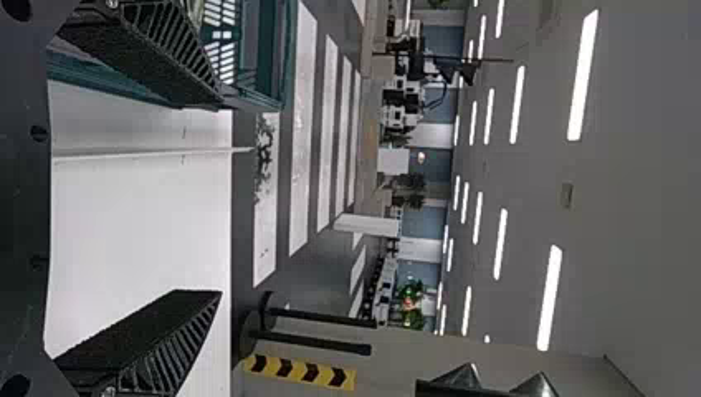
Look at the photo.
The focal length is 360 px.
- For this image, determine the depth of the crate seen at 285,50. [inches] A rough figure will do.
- Around 18 in.
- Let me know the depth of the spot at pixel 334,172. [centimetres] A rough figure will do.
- Around 485 cm.
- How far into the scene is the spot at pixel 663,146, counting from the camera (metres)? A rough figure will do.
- Around 2.36 m.
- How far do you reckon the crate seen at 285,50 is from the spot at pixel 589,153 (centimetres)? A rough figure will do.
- Around 373 cm.
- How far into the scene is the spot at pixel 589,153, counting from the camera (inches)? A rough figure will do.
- Around 132 in.
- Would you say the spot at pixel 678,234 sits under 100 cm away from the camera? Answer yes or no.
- No.
